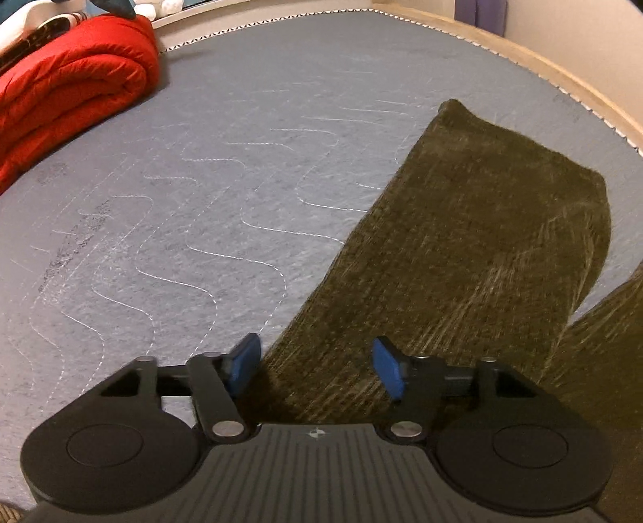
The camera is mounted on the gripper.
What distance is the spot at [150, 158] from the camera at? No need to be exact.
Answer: 34 centimeters
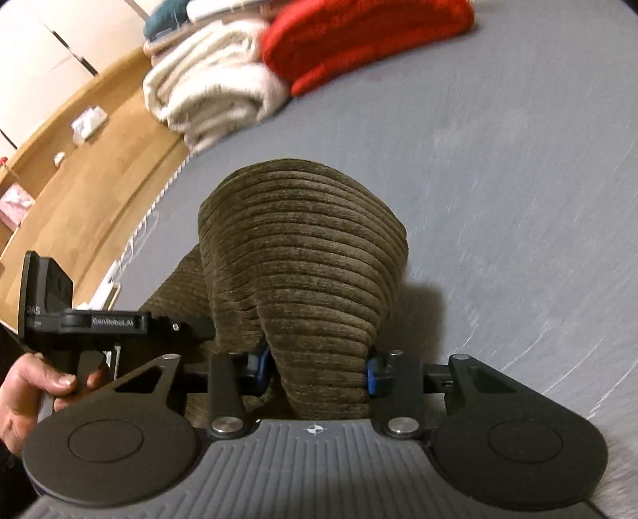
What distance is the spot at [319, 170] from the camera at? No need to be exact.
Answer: 11 centimeters
